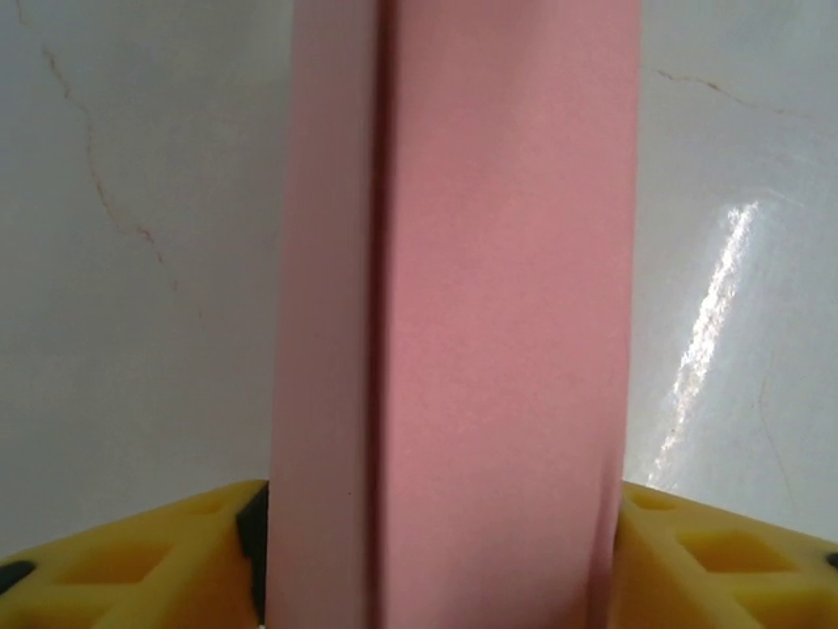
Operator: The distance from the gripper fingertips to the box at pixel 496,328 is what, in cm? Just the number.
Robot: 4.5
